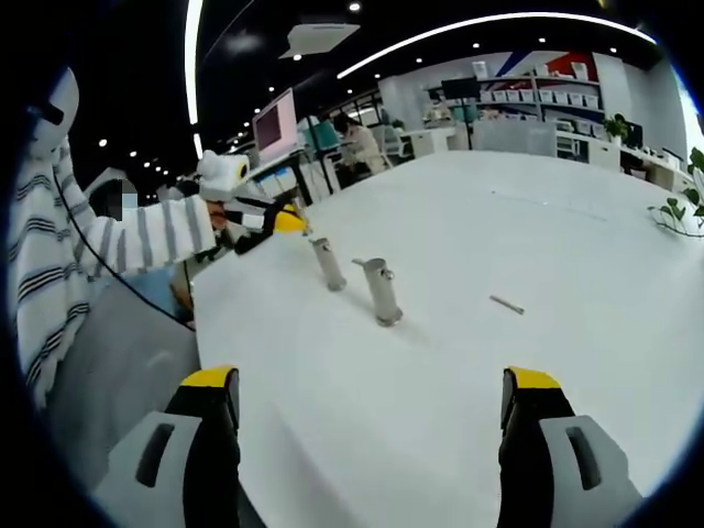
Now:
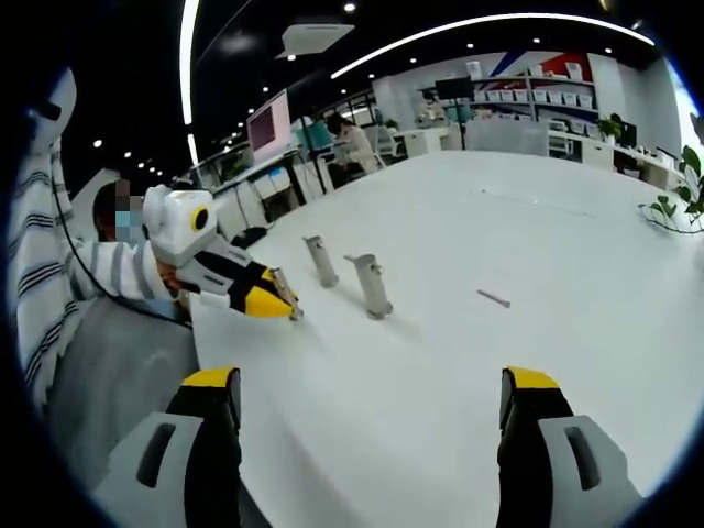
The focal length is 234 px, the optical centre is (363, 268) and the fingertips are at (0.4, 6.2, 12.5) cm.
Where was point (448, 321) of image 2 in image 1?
[458, 328]
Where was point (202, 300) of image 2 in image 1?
[206, 300]
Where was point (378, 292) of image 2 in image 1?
[388, 298]
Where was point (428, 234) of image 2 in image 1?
[438, 237]
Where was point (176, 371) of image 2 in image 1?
[178, 373]
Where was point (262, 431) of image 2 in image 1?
[262, 434]
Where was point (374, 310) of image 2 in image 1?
[383, 317]
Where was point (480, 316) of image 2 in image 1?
[490, 322]
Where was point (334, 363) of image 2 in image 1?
[341, 370]
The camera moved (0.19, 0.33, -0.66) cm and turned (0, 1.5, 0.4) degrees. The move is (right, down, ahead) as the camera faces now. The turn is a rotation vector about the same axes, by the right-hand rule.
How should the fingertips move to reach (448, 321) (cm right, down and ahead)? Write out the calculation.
Match in image 1: (458, 328)
Lens distortion: small
Without the rotation = (458, 328) rotated by (0, -1.5, -0.4) degrees = (451, 327)
Shift in y = 327 − 321 = 6 px, too small to triangulate
Depth by eye ≈ 20.2 cm
Right of the camera ≈ 7.8 cm
Down from the camera ≈ 4.9 cm
Offset = (right, down, depth) − fingertips = (7.8, 4.9, 20.2) − (0.4, 6.2, 12.5) = (7.4, -1.3, 7.7) cm
Between the fingers? no
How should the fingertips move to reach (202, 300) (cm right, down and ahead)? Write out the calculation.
Match in image 1: (206, 300)
Lens distortion: too large to triangulate
Depth by eye ≈ 18.9 cm
Right of the camera ≈ -15.8 cm
Down from the camera ≈ 3.2 cm
Offset = (right, down, depth) − fingertips = (-15.8, 3.2, 18.9) − (0.4, 6.2, 12.5) = (-16.2, -3.0, 6.4) cm
Between the fingers? no
